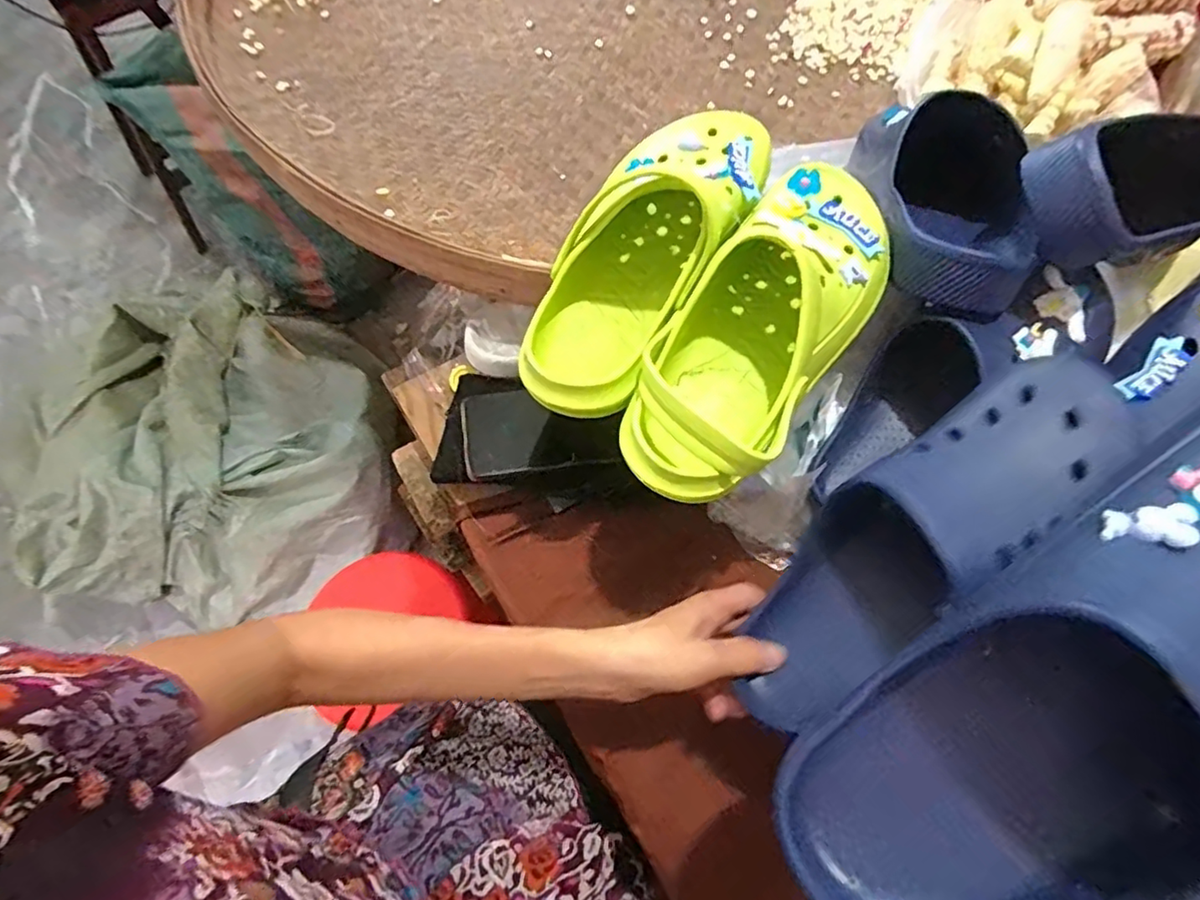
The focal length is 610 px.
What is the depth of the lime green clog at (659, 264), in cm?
44.0
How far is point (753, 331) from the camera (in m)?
0.37
